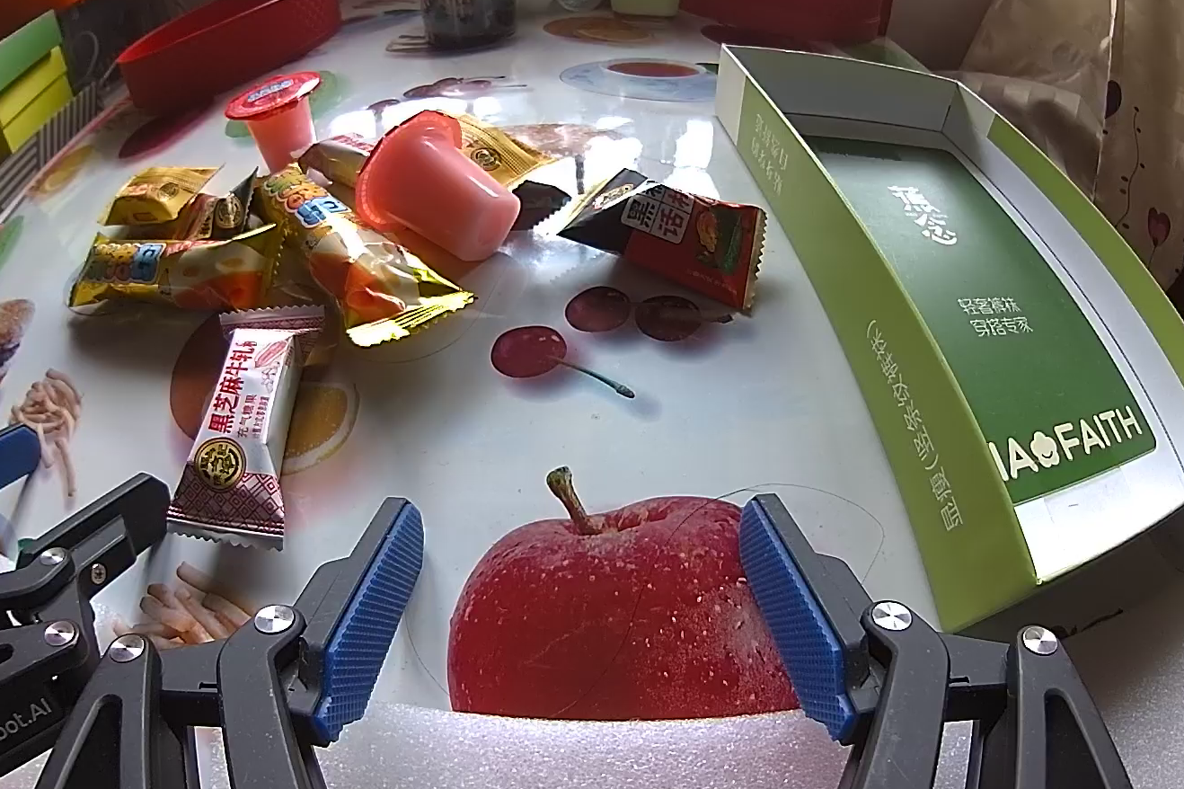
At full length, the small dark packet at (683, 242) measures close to 59 mm.
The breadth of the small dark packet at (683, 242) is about 26 mm.
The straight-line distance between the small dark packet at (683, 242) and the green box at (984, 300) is 120 mm.
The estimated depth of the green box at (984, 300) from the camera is 164 mm.
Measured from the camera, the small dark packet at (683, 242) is 161 mm away.
